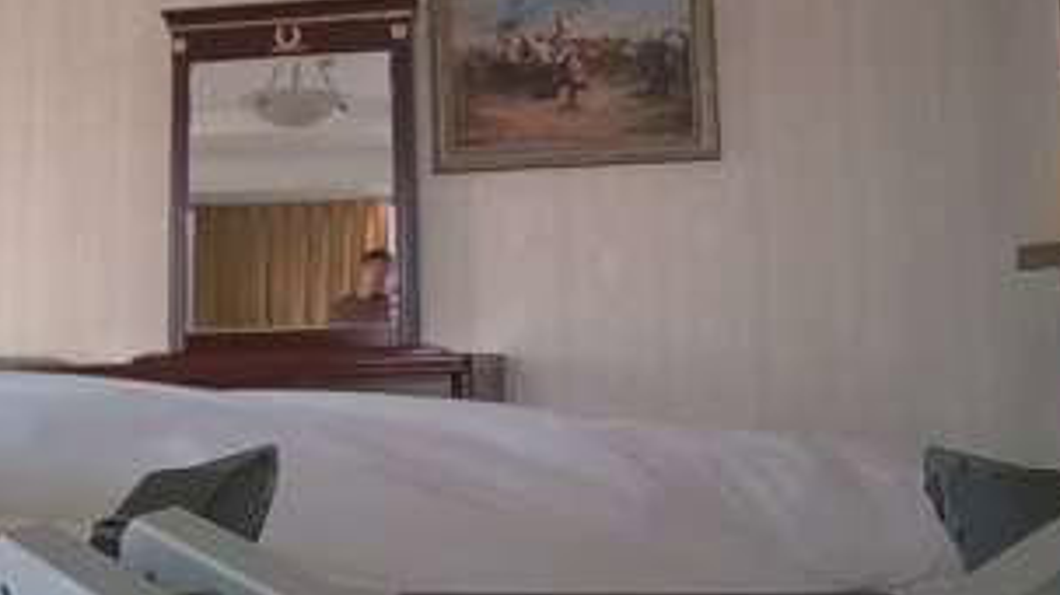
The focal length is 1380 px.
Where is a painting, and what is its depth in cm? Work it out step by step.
Pixel: (578, 54)
Opposite edges: (433, 67), (713, 52)
Size in pixels = √((713 - 433)² + (67 - 52)²) = 280 px
Actual size ≈ 77.1 cm
Distance from the camera = focal length · actual size / size in pixels = 1380 · 77.1 / 280 = 380.0 cm
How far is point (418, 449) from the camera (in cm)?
91.0
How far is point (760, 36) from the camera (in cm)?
372.9
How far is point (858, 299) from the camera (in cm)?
360.1
